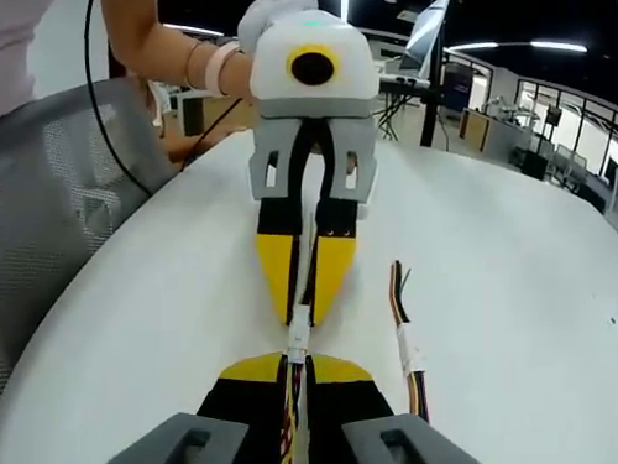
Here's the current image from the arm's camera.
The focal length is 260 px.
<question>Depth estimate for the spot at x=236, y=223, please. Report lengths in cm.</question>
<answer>Looking through the camera, the spot at x=236, y=223 is about 24.1 centimetres away.</answer>
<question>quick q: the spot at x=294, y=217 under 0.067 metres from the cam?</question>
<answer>nope</answer>
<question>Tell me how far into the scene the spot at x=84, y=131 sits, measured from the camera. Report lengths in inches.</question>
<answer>The z-distance from the camera to the spot at x=84, y=131 is 7.3 inches.</answer>
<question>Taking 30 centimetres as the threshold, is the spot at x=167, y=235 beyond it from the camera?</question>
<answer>nope</answer>
